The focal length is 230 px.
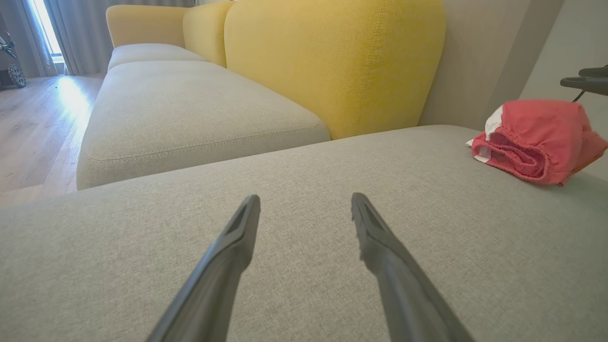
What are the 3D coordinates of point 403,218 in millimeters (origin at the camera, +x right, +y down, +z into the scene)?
(99, 38, 231)

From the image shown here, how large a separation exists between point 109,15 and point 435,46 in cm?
270.5

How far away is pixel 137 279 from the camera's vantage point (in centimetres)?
16.1

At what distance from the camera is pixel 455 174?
32.0 centimetres

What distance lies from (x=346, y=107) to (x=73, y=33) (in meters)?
3.468

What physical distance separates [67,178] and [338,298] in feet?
4.031

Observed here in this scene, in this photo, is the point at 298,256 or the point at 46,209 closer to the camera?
the point at 298,256

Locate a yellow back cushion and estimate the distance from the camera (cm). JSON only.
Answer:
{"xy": [333, 62], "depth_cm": 62.4}

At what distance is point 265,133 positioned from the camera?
1.758 ft

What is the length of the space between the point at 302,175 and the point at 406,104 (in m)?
0.531

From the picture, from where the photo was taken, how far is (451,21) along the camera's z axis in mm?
629

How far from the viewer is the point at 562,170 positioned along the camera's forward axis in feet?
1.026

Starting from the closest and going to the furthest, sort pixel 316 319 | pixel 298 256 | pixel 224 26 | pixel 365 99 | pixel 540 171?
1. pixel 316 319
2. pixel 298 256
3. pixel 540 171
4. pixel 365 99
5. pixel 224 26

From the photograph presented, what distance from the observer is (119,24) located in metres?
1.988

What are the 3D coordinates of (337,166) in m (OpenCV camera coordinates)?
(0.045, -0.020, 0.319)

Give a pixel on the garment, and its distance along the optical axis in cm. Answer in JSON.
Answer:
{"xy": [536, 142], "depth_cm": 34.8}

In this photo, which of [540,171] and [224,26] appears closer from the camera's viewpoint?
[540,171]

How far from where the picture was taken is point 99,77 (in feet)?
8.045

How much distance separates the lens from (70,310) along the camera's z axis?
13.9 centimetres
